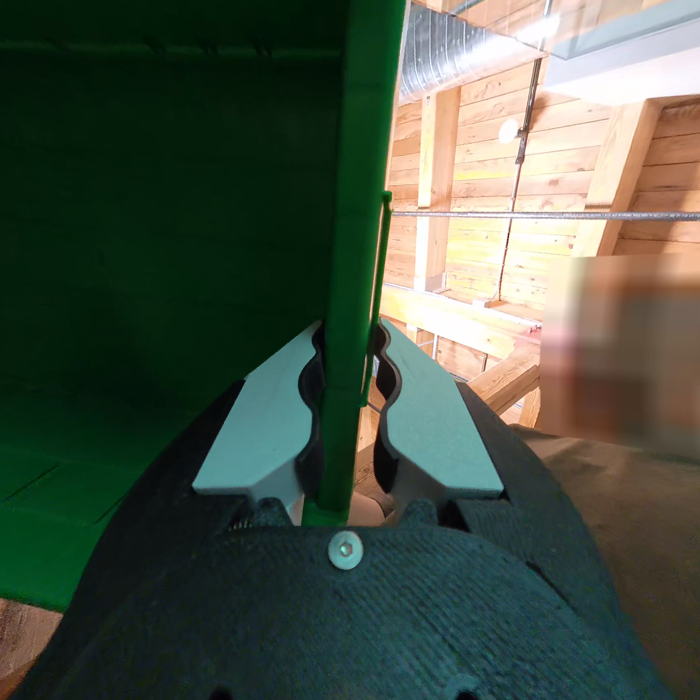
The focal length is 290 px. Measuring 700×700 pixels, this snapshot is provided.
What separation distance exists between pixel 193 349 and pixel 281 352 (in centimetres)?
11.1

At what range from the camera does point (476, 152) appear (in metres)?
2.292

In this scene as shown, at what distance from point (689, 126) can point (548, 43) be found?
1239 millimetres

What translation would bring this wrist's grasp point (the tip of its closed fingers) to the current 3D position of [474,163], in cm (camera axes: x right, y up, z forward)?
(99.3, 146.6, 218.3)

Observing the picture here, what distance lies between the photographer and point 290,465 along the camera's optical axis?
0.224 ft

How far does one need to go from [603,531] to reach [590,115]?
8.115 feet

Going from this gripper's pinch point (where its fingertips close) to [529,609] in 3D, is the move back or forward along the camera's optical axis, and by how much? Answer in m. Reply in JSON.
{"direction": "back", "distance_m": 0.109}

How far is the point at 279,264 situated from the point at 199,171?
6.0cm

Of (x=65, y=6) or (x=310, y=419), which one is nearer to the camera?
(x=310, y=419)

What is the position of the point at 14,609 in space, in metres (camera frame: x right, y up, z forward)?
(-1.548, -1.193, 1.353)

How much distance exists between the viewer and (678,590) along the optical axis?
0.631ft

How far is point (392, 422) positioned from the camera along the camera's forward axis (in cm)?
8.0

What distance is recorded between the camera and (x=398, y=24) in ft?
0.270

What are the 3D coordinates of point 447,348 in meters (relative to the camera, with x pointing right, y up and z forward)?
(1.023, 0.017, 3.091)

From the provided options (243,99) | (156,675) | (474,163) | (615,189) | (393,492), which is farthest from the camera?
(474,163)

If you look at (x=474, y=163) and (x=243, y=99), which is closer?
(x=243, y=99)

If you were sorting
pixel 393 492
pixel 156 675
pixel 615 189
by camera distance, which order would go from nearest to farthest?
pixel 156 675
pixel 393 492
pixel 615 189

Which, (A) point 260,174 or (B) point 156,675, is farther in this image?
(A) point 260,174

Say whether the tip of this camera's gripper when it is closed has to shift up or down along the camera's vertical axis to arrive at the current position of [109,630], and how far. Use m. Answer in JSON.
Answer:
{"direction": "down", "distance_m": 0.055}

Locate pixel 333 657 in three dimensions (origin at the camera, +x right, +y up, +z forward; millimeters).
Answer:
(-2, -41, 39)

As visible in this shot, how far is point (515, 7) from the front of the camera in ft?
2.407

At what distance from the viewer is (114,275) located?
176 millimetres

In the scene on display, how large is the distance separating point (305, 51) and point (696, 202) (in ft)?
8.034

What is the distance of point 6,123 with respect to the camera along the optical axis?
15.1 cm

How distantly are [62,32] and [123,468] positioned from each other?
20.3cm

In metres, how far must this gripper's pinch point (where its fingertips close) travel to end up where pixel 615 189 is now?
2.178

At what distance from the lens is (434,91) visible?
1.944 metres
